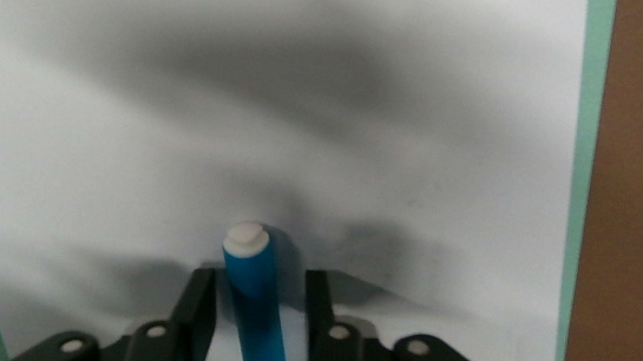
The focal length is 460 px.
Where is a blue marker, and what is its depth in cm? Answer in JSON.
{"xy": [249, 255], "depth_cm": 14.6}
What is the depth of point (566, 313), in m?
0.17
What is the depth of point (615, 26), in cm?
13.6
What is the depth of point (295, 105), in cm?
14.5
